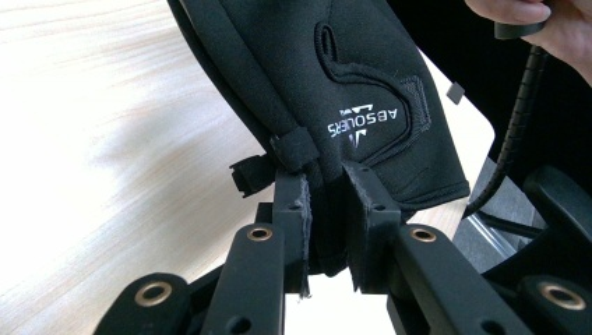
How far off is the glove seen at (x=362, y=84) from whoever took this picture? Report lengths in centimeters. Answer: 12.6
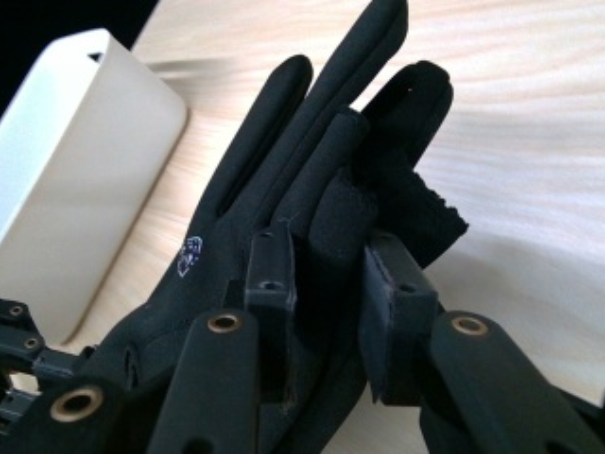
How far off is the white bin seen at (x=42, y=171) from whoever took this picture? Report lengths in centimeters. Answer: 28.9
